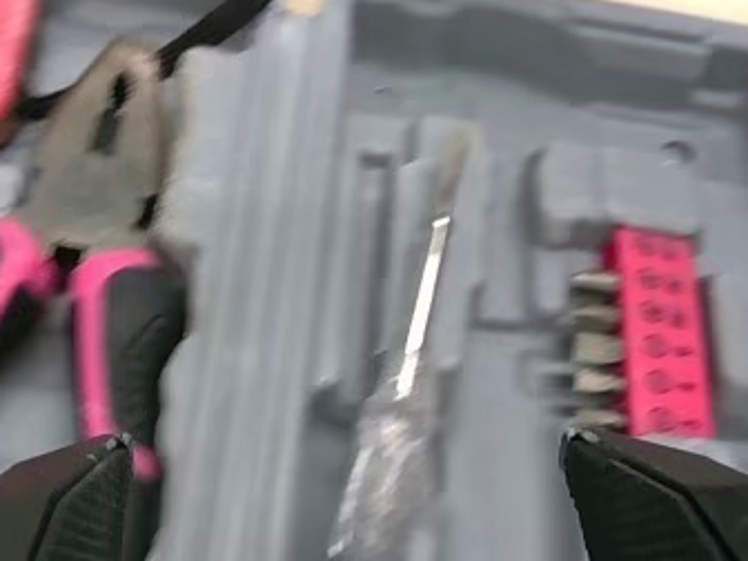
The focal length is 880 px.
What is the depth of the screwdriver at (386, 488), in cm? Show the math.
Real size ~ 1.4 cm
Endpoints: (348, 479), (428, 498)
Size in the image = sqrt((428 - 348)**2 + (498 - 479)**2) = 82 px
Distance = focal length * real size / size in the image = 880 * 1.4 / 82 = 15.0 cm
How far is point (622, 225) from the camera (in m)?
0.18
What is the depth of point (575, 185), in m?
0.18
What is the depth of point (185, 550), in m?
0.14
